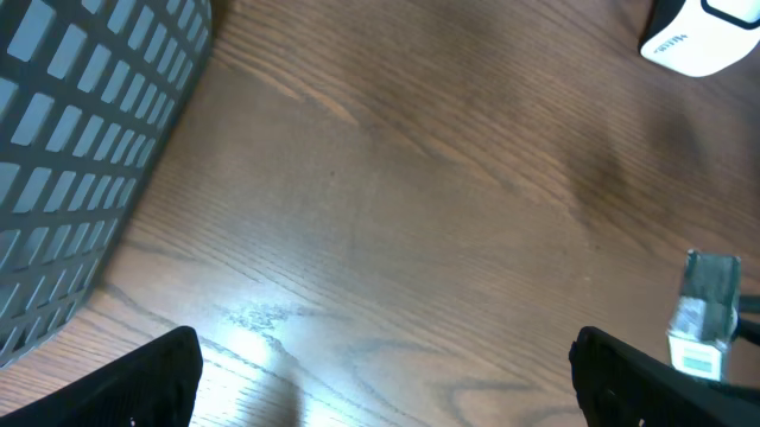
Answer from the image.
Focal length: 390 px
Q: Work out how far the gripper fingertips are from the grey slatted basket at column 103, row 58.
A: 22.6 cm
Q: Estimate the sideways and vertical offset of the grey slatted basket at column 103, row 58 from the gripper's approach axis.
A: left: 15.4 cm / up: 5.7 cm
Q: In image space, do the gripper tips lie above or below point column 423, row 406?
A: above
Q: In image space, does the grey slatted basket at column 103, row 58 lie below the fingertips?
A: no
